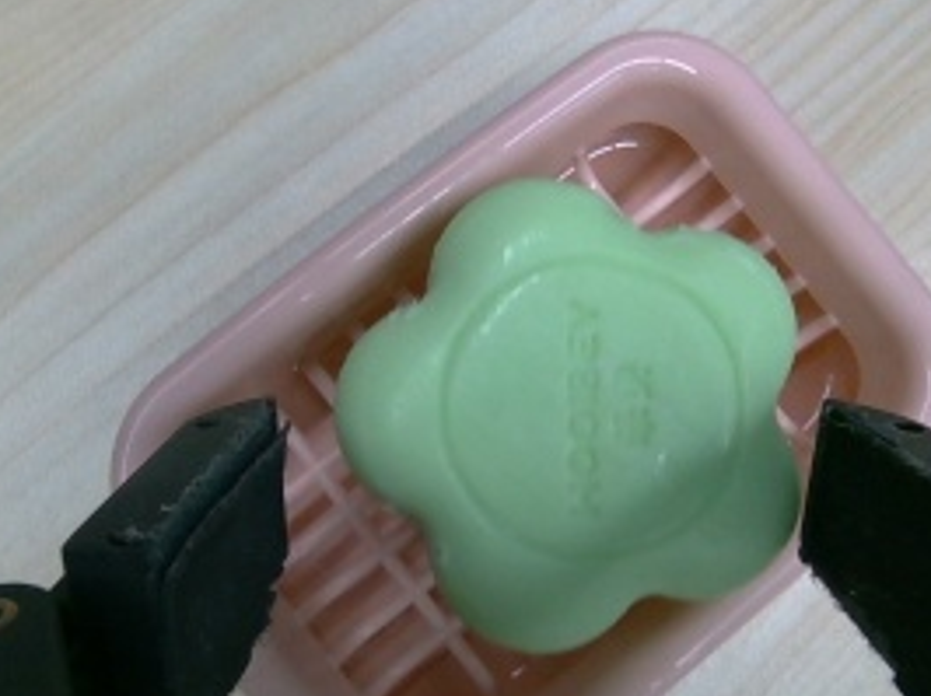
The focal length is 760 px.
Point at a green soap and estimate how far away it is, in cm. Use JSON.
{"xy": [558, 393], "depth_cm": 9.7}
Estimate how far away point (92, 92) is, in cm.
14.9
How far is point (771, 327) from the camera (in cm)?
10.2
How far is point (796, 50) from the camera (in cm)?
15.9
